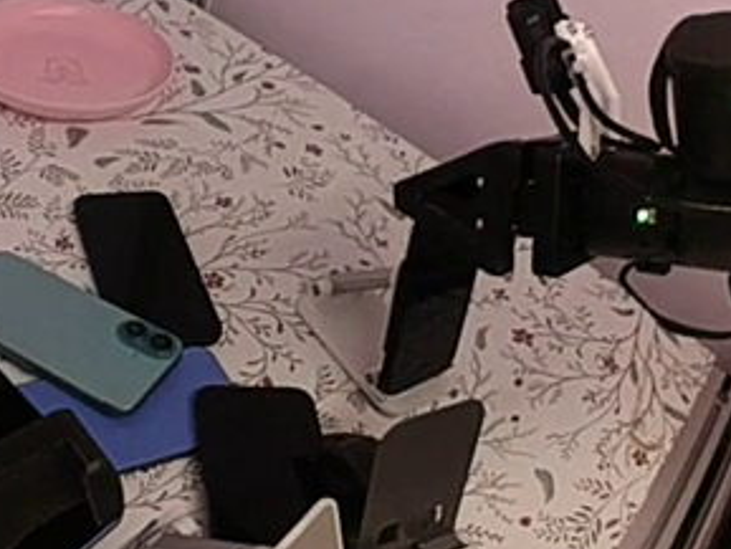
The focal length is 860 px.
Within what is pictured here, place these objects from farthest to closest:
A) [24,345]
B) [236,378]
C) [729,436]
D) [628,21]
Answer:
[628,21], [729,436], [236,378], [24,345]

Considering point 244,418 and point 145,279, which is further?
point 145,279

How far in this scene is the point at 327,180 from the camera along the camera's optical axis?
2.372ft

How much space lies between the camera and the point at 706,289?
750mm

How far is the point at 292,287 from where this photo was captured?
1.993 ft

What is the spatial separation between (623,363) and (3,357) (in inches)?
17.98

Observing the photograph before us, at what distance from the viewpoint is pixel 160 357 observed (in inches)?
19.36

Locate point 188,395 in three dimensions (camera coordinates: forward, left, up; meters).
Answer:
(0.493, 0.102, -0.072)

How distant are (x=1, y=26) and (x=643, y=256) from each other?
0.589 meters

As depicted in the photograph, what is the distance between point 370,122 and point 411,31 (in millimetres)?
100

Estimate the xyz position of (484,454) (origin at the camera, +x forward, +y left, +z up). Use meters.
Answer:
(0.545, -0.077, -0.116)

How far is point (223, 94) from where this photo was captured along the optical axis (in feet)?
2.528

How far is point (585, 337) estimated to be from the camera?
67.3cm

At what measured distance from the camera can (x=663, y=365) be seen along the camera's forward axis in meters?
0.680

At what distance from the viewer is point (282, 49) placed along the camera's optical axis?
92.1 centimetres

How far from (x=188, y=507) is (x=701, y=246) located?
293 millimetres

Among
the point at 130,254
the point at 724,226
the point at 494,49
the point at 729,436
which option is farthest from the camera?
the point at 494,49

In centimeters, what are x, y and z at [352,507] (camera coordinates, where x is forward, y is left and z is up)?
(45.0, 0.6, -12.4)

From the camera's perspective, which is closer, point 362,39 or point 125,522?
point 125,522

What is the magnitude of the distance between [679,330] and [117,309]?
18.63 inches

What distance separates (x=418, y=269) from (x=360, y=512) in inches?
5.67

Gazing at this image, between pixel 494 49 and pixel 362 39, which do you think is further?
pixel 362 39

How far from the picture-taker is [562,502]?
21.04 inches
